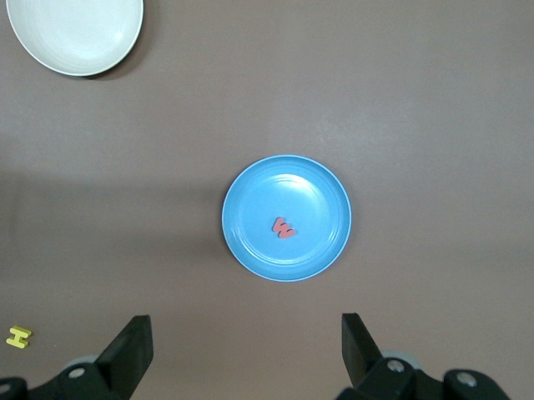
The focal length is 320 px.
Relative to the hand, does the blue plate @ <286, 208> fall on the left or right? The blue plate @ <286, 208>? right.
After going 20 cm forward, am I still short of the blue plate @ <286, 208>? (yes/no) Yes.
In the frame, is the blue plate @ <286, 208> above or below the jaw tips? The blue plate @ <286, 208> appears above the jaw tips in the frame.
